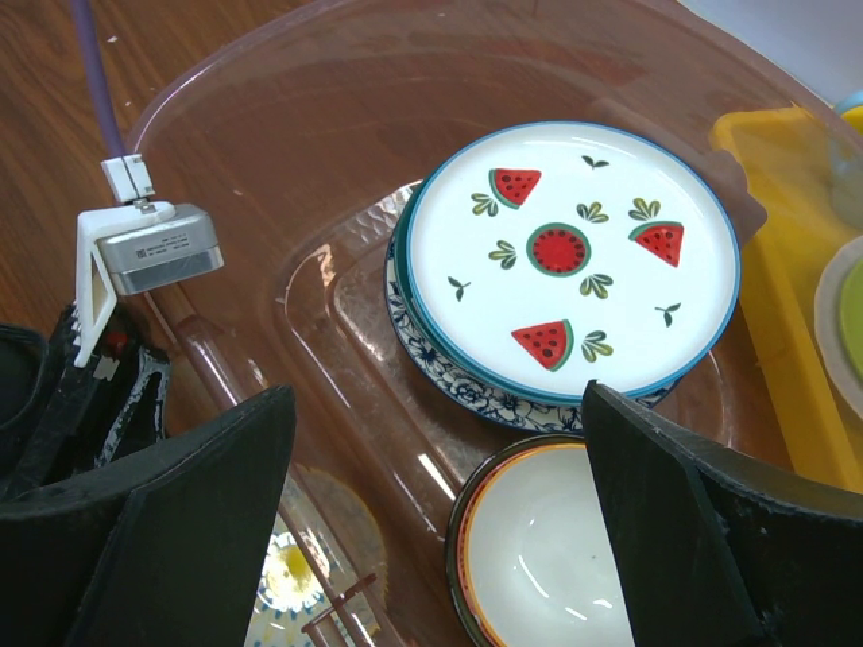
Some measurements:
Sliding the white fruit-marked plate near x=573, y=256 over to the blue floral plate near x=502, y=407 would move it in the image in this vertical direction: down.
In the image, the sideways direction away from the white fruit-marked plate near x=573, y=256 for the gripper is left.
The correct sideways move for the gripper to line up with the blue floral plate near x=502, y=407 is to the right.
